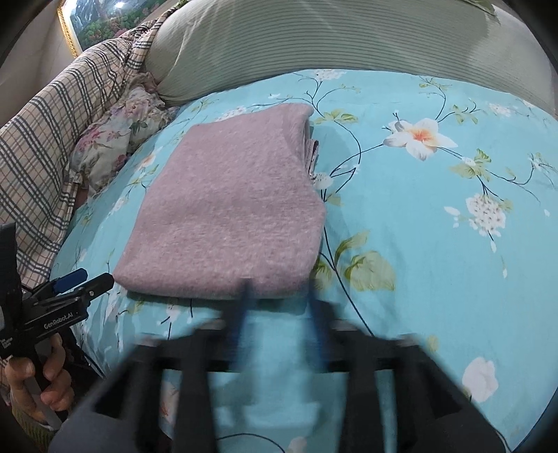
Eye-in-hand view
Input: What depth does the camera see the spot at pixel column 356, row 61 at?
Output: roughly 36.1cm
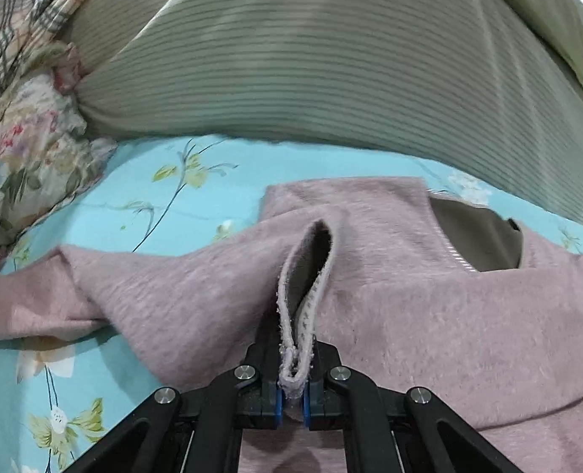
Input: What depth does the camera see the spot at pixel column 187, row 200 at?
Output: roughly 26.6cm
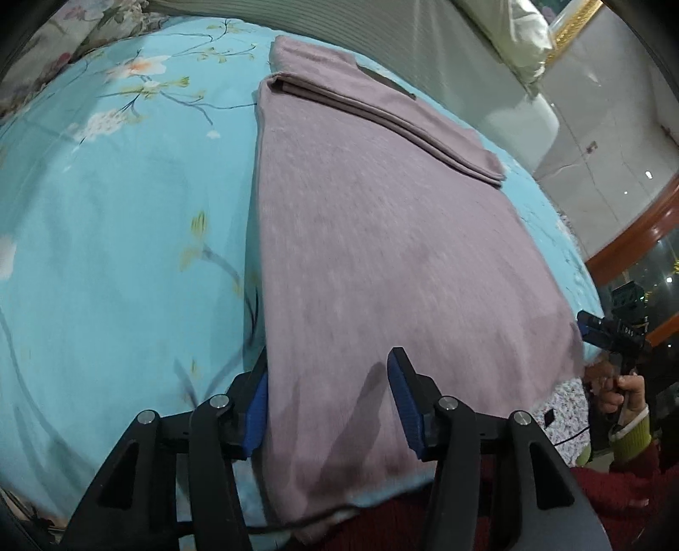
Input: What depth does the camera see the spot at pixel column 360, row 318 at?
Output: roughly 13.5cm
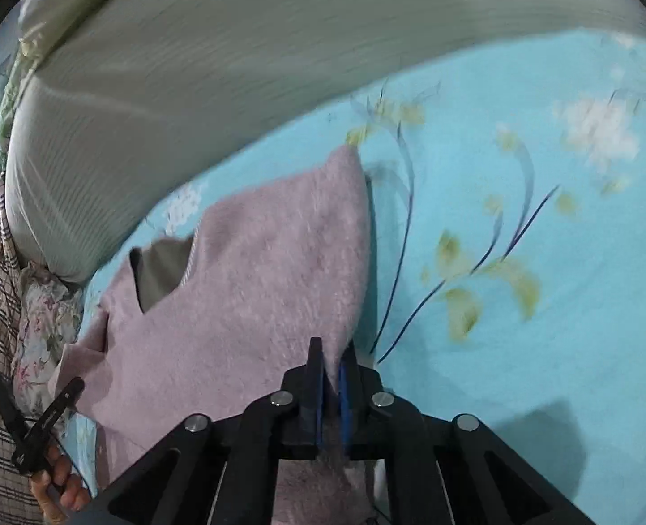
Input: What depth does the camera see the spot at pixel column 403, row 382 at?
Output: roughly 11.5cm
